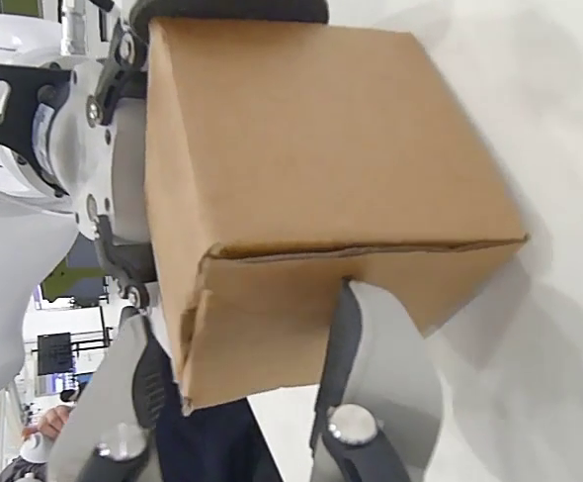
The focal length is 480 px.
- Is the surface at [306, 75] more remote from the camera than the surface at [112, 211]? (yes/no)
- No.
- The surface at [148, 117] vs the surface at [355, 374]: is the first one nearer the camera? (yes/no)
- No.
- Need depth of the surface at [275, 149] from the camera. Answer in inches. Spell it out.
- Four inches.
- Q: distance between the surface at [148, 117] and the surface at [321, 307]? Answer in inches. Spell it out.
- Three inches.
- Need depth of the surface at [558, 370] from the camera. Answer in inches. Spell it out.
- Five inches.
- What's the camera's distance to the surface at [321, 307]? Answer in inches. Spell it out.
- Five inches.
